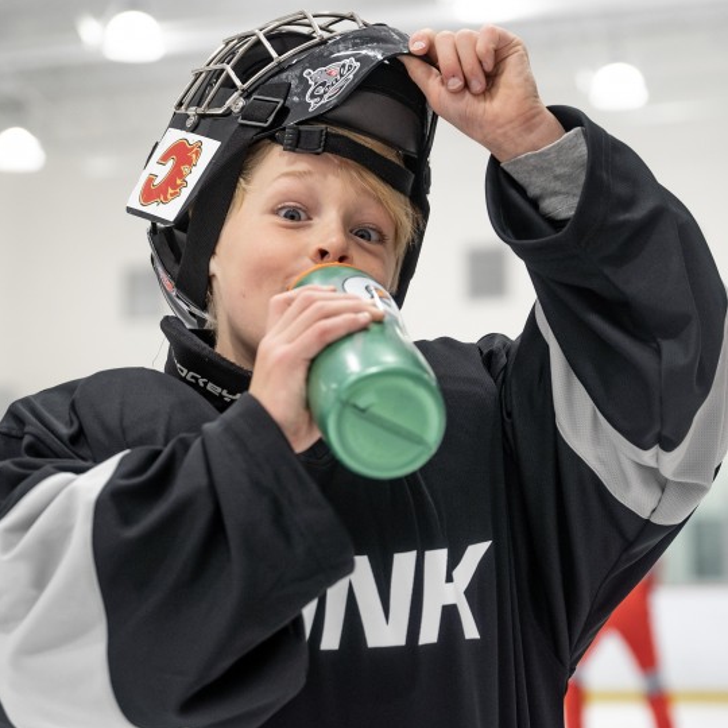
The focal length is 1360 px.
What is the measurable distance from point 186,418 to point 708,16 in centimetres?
1018

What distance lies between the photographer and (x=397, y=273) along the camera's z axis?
1.11 m

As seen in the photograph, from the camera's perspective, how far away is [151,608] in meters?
0.77

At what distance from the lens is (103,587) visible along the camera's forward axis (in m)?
0.78

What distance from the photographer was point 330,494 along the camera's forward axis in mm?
988

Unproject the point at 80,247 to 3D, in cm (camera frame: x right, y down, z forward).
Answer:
(-252, -104, 1201)

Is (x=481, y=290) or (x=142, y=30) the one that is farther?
(x=481, y=290)

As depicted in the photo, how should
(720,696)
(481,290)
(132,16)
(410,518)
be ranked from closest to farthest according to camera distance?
1. (410,518)
2. (132,16)
3. (720,696)
4. (481,290)

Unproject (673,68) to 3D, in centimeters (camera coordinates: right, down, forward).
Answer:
(254, -243, 1121)

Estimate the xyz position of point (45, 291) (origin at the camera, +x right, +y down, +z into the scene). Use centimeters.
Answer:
(-284, -64, 1202)

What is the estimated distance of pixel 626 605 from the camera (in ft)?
20.5

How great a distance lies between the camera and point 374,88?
1.06m

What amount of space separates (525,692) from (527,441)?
0.62 ft

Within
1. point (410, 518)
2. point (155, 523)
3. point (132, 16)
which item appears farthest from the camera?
point (132, 16)

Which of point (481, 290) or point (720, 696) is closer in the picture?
point (720, 696)

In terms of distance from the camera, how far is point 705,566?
364 inches

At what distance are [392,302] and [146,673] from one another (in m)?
0.28

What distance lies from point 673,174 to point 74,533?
10.5m

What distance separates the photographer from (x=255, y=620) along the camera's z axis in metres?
0.77

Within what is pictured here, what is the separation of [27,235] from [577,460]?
457 inches

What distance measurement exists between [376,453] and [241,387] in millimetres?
281

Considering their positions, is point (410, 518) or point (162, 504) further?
point (410, 518)

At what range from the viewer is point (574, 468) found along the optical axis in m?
1.01
